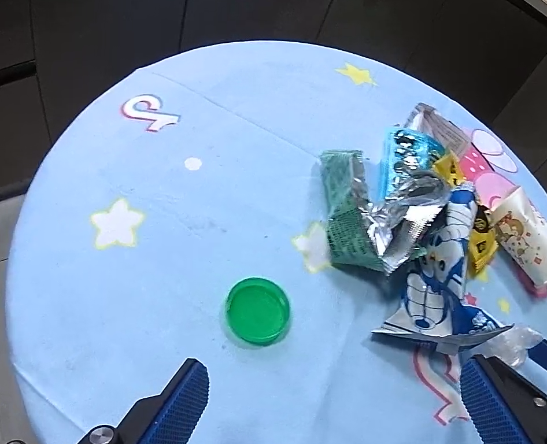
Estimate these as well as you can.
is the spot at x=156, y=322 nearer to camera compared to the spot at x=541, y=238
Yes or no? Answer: Yes
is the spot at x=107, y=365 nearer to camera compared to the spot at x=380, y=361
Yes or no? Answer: Yes
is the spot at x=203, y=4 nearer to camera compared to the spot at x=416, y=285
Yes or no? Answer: No
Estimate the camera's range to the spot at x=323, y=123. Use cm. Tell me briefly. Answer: 32.5 cm from the camera.
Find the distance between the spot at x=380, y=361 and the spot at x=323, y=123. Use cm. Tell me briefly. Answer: 22.1 cm or so.
